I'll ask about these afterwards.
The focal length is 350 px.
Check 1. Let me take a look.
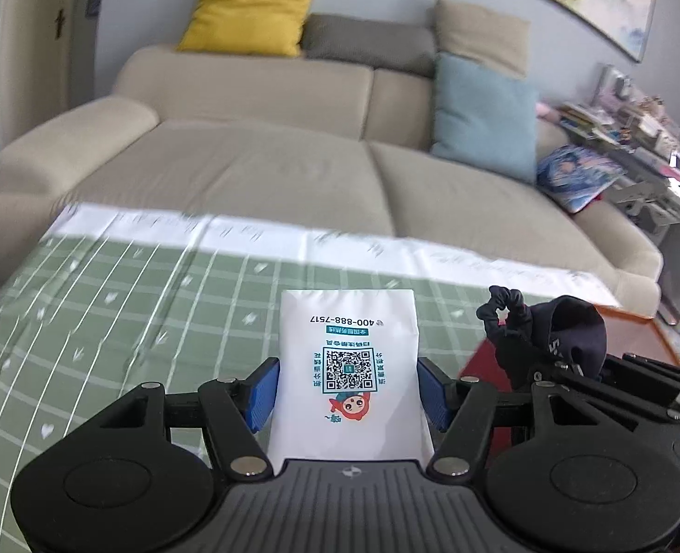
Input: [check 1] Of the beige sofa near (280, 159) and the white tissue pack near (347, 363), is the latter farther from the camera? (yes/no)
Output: no
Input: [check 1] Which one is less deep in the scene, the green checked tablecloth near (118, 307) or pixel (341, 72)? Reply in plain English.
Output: In the comparison between the green checked tablecloth near (118, 307) and pixel (341, 72), the closer to the camera is the green checked tablecloth near (118, 307).
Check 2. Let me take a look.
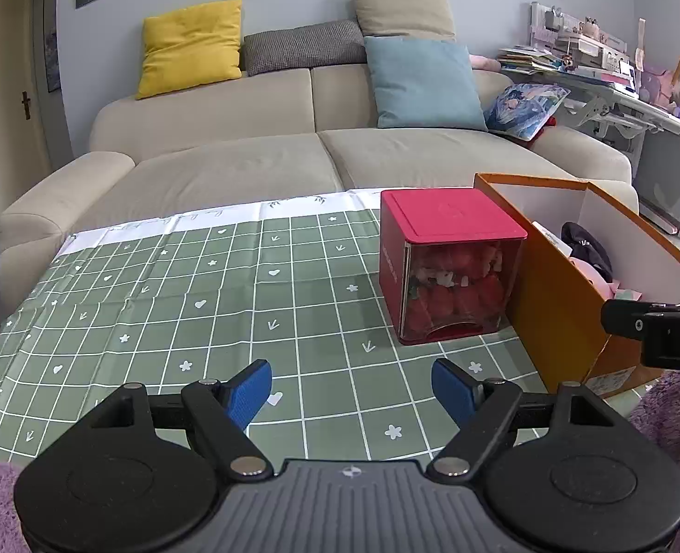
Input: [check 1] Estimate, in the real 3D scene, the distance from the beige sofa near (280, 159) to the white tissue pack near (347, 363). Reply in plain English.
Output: The actual distance between the beige sofa near (280, 159) and the white tissue pack near (347, 363) is close to 70.2 centimetres.
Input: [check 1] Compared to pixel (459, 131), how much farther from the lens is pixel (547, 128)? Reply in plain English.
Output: The depth gap between pixel (459, 131) and the farther pixel (547, 128) is 17.9 centimetres.
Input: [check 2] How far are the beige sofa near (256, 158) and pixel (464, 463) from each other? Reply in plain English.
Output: A straight line from the beige sofa near (256, 158) to pixel (464, 463) would be 90.4 centimetres long.
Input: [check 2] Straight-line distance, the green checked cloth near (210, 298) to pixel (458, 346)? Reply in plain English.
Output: The 3D distance between the green checked cloth near (210, 298) and pixel (458, 346) comes to 29.0 centimetres.
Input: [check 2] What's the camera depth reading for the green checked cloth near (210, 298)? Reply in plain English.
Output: The range from the camera to the green checked cloth near (210, 298) is 40.1 centimetres.
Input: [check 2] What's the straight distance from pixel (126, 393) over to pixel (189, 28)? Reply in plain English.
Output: The direct distance between pixel (126, 393) and pixel (189, 28) works out to 150.1 centimetres.
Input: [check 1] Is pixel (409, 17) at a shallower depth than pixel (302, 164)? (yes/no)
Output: no
